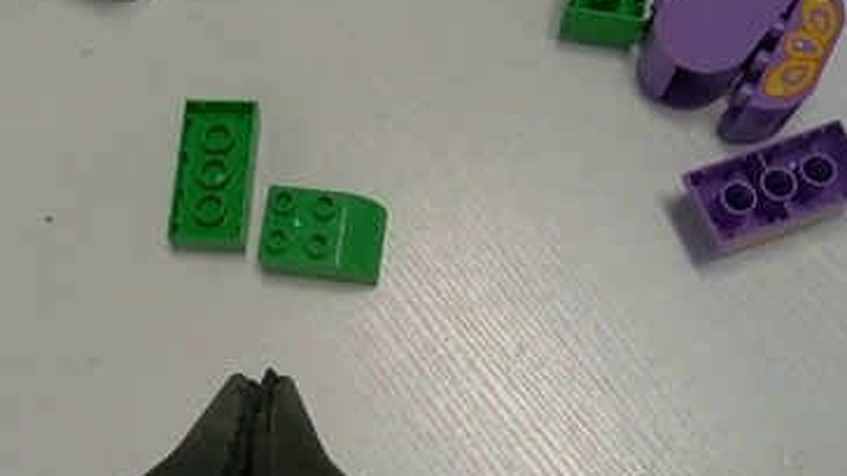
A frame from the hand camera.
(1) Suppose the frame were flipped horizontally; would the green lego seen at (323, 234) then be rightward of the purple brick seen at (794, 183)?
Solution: yes
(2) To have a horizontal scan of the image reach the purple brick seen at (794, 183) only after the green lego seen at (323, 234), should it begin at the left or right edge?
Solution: left
